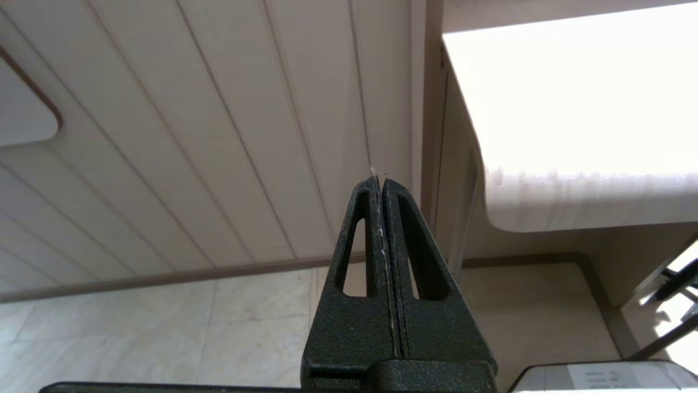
Prompt: distance camera the surface at [73, 317]
No need to be exact. Tell me briefly.
Response: The surface at [73, 317] appears at a camera distance of 125 cm.

Prompt: distance camera the surface at [186, 322]
No need to be exact. Tell me briefly.
Response: The surface at [186, 322] appears at a camera distance of 115 cm.

Prompt: distance camera the surface at [477, 296]
No need to be exact. Tell me briefly.
Response: The surface at [477, 296] appears at a camera distance of 100 cm.

Prompt: distance camera the surface at [216, 321]
No need to be exact. Tell me briefly.
Response: The surface at [216, 321] appears at a camera distance of 113 cm.

